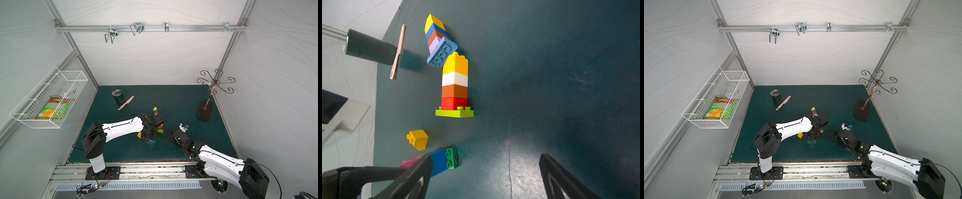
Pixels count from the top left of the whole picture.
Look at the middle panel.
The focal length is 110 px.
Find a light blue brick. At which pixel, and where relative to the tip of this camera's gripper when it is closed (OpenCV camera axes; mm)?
(442, 53), offset (-84, -138, 138)

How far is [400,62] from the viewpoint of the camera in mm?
418

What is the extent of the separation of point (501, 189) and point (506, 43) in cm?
19.2

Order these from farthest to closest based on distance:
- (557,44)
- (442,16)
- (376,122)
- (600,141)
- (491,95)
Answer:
1. (376,122)
2. (442,16)
3. (491,95)
4. (557,44)
5. (600,141)

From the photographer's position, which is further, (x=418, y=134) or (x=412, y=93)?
(x=412, y=93)

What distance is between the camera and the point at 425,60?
0.306 m

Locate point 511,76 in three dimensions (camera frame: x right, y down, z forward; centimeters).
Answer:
(4.1, -2.8, 15.8)

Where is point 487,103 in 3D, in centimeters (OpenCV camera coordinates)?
(0.7, 0.7, 17.7)

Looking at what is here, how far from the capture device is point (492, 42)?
182 mm

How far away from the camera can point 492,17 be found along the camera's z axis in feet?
0.615

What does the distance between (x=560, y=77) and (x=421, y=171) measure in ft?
0.509

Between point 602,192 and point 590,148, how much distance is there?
3.4 cm

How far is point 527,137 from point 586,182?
0.199 ft

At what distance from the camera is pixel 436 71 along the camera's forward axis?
272 millimetres

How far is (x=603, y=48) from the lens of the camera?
10.7 cm

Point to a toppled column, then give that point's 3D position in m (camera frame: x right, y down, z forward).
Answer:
(435, 32), at (-0.096, -0.124, 0.228)

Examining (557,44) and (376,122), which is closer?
(557,44)

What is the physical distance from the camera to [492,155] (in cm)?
16.3

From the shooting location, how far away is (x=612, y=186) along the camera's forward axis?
0.311ft
